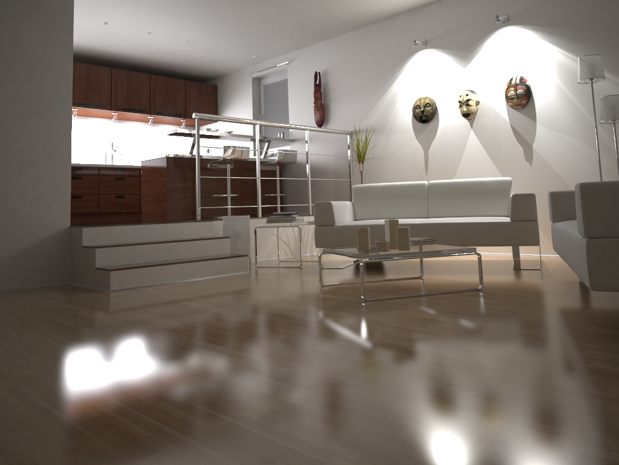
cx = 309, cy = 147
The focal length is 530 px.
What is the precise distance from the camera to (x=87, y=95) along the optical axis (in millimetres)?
7472

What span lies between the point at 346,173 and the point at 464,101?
1.92m

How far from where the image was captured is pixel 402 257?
9.91ft

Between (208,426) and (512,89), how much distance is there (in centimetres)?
473

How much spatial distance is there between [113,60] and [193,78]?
1.50 meters

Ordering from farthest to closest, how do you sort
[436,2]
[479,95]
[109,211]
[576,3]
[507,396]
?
[109,211] → [436,2] → [479,95] → [576,3] → [507,396]

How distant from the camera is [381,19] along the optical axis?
6.50 meters

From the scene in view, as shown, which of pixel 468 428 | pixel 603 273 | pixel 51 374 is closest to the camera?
pixel 468 428

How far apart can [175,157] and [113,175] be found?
139cm

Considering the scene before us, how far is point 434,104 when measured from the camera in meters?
5.92

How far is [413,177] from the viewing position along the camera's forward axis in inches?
240

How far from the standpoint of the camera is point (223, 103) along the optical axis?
8.88m

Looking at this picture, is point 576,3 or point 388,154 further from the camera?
point 388,154

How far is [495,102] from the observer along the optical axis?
5.43 meters

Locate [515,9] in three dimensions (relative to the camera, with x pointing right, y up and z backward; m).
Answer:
(2.08, 1.39, -5.34)

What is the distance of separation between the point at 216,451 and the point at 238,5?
5.29 m

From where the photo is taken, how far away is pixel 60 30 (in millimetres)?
4366

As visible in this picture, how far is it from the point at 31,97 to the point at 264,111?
175 inches

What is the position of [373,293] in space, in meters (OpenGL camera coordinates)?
(0.39, -0.87, -3.17)

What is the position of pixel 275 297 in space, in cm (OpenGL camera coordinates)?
(-20, -89, -316)

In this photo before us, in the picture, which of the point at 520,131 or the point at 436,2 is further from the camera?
the point at 436,2

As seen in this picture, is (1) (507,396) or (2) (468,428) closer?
(2) (468,428)

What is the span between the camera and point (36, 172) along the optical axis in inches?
162
